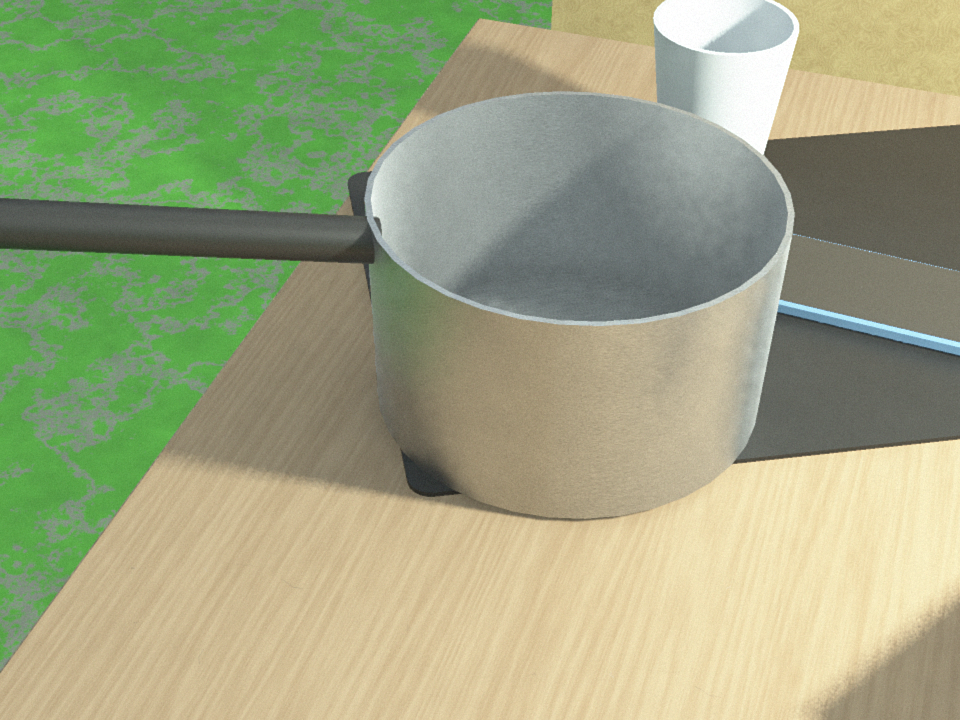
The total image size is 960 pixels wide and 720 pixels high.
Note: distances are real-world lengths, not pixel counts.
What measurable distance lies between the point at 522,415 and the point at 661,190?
0.630ft

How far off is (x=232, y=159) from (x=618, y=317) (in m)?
1.494

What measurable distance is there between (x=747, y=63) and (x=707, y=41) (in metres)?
0.079

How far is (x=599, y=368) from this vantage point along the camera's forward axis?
26.74 inches

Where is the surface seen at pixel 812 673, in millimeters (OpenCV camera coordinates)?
(141, 133, 671)

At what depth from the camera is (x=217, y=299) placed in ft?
6.558

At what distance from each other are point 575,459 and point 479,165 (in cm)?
19.1

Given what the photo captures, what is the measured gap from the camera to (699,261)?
0.841m

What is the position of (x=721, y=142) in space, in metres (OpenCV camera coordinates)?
(0.121, -0.109, 0.794)

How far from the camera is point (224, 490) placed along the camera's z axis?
75.4cm

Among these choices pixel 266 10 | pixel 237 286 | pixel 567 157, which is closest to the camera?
pixel 567 157

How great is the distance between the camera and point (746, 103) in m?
0.902

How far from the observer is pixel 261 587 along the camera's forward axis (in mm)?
705

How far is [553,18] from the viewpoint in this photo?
139.9 cm

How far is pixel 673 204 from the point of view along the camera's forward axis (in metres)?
0.836

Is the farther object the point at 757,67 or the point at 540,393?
the point at 757,67

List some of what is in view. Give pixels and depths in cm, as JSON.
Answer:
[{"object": "pot", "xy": [535, 247], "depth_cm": 87.3}]

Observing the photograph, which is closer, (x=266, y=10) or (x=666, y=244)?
(x=666, y=244)
